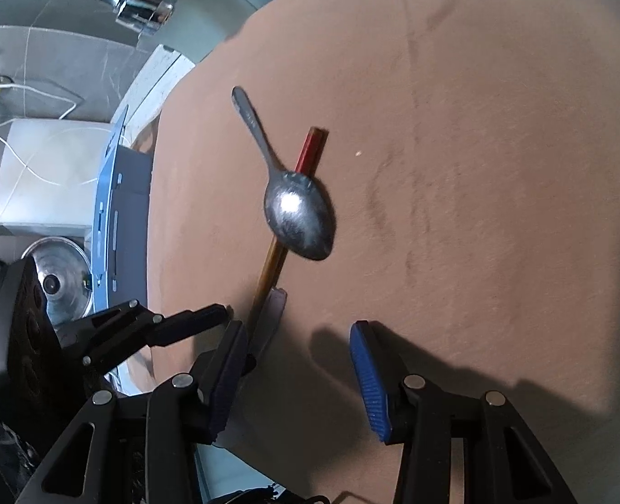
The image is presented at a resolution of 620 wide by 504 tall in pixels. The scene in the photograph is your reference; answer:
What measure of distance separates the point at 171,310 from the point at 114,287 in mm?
110

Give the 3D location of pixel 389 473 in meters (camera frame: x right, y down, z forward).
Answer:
(0.041, 0.107, 0.101)

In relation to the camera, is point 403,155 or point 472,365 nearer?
point 472,365

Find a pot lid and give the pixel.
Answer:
[55, 276]

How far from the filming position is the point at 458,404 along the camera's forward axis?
0.067m

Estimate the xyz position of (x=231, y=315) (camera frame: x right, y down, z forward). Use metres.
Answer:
(-0.052, 0.043, 0.180)

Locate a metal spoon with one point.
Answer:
(298,212)

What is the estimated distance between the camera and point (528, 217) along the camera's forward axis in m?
0.077

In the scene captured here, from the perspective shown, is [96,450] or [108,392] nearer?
[96,450]

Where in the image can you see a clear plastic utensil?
(271, 314)

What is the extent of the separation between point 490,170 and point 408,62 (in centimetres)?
6.5

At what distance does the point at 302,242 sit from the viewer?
136 millimetres

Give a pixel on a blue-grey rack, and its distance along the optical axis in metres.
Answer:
(114,212), 0.289 metres

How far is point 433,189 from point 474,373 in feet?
0.240

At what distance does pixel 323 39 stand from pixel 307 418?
0.223 meters

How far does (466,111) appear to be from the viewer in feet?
0.295

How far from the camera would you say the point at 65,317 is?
60.5 cm

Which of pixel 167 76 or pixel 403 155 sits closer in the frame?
pixel 403 155

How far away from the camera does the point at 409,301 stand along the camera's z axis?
0.106m

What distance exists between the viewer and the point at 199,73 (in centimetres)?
24.8

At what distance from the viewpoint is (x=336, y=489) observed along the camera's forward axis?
0.390ft
